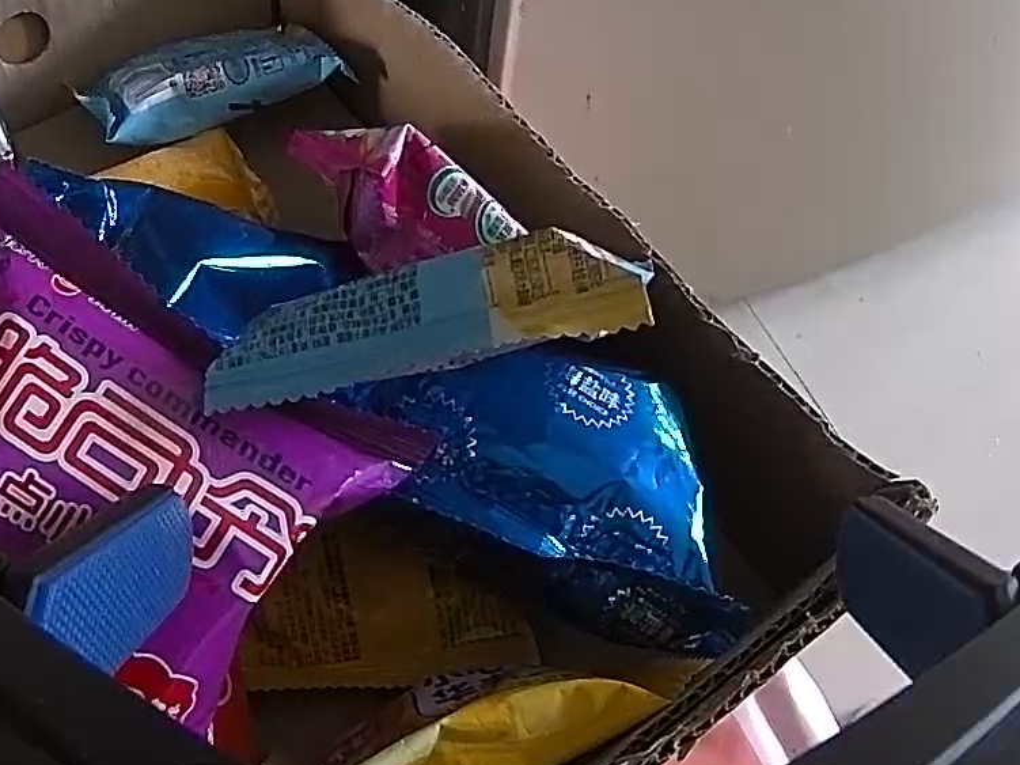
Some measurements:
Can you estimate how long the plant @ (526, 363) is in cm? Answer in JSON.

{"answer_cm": null}

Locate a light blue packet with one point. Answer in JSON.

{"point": [212, 79]}

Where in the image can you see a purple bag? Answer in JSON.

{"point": [137, 425]}

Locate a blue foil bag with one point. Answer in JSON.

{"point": [586, 453]}

